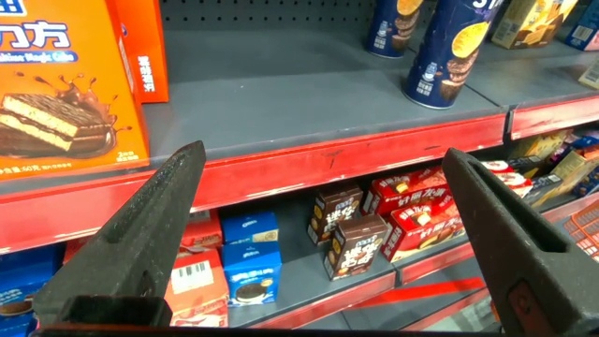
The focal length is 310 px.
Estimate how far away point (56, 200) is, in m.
0.219
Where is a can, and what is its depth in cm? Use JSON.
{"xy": [462, 17], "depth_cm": 31.4}
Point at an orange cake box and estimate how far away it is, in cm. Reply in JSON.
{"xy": [71, 117], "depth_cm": 19.5}
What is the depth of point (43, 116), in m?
0.190
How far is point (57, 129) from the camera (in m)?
0.198
